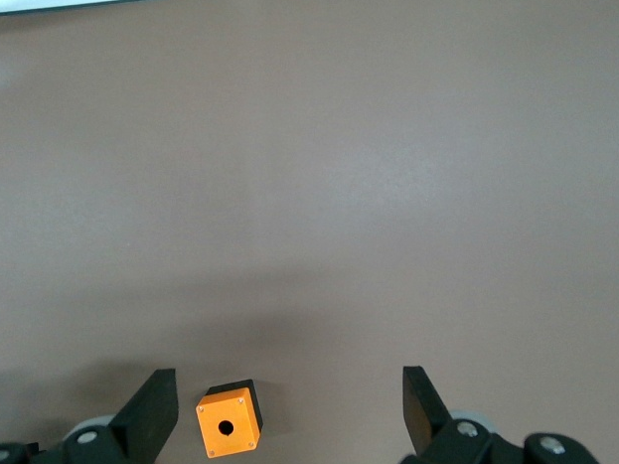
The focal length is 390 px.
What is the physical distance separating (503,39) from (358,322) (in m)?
0.472

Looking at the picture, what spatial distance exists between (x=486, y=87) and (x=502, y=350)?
394 mm

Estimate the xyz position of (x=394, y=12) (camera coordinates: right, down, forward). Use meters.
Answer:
(0.126, -0.325, 0.563)

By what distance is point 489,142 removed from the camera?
0.564 m

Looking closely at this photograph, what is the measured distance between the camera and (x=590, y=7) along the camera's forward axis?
54.7 centimetres

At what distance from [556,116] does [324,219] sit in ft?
1.230

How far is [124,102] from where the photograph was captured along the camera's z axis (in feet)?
1.935

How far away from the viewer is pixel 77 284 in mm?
606

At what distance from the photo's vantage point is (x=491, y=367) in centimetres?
57.8

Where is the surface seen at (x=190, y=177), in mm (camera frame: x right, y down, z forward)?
(-182, -83, 589)

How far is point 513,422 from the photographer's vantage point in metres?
0.579

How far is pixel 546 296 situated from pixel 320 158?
400 mm

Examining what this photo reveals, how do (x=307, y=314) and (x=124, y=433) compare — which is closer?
(x=124, y=433)

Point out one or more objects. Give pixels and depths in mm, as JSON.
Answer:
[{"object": "orange cube", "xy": [230, 424], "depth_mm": 549}]

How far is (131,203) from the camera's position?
59.6 centimetres

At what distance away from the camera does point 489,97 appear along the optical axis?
56.1 cm

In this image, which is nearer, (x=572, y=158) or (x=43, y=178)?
(x=572, y=158)

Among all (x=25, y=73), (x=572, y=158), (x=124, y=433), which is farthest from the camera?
(x=25, y=73)
